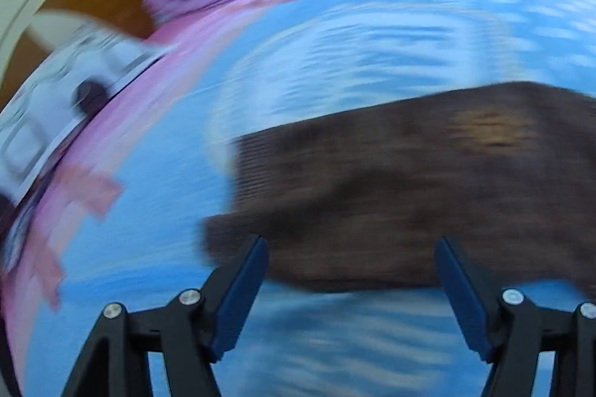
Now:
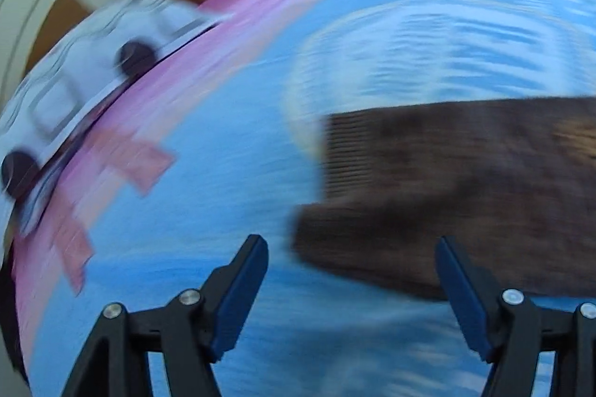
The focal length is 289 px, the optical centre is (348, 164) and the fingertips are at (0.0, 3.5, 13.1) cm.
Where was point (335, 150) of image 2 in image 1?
[244, 168]
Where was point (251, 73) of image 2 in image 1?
[185, 104]
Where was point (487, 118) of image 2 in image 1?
[381, 121]
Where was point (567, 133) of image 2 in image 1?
[463, 125]
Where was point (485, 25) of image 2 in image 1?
[399, 29]
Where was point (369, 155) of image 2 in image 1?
[271, 169]
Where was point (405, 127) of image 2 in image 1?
[305, 139]
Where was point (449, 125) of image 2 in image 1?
[345, 132]
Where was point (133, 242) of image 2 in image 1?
[94, 262]
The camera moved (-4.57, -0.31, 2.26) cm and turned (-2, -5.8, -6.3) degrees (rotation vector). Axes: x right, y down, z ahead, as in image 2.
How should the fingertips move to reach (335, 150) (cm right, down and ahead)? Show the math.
In image 1: (244, 168)
Lens distortion: too large to triangulate
Estimated depth ≈ 17.8 cm
Right of the camera = (x − centre x) × depth / focal length = (335 − 348) × 17.8 / 289 = -0.8 cm
Down from the camera = (y − centre y) × depth / focal length = (150 − 164) × 17.8 / 289 = -0.9 cm
From the fingertips = (right, down, depth) − fingertips = (-0.8, -0.9, 17.8) − (0.0, 3.5, 13.1) = (-0.8, -4.4, 4.7) cm
Between the fingers? no
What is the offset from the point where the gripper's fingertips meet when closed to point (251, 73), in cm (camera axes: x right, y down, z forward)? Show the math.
In image 1: (185, 104)
Lens distortion: too large to triangulate
Estimated depth ≈ 27.3 cm
Right of the camera ≈ -9.9 cm
Down from the camera ≈ -9.3 cm
From the fingertips = (right, down, depth) − fingertips = (-9.9, -9.3, 27.3) − (0.0, 3.5, 13.1) = (-9.9, -12.8, 14.2) cm
Between the fingers? no
